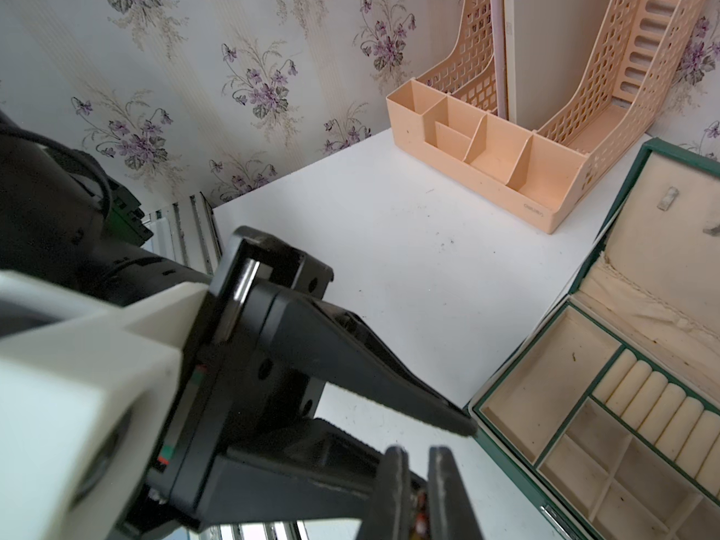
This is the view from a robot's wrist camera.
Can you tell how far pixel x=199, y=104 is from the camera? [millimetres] 616 mm
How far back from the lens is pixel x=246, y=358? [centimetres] 13.1 cm
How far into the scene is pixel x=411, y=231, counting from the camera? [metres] 0.556 m
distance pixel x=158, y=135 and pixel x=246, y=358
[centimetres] 61.1 cm
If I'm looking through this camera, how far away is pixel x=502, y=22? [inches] 16.9 in
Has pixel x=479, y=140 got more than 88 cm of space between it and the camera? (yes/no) no
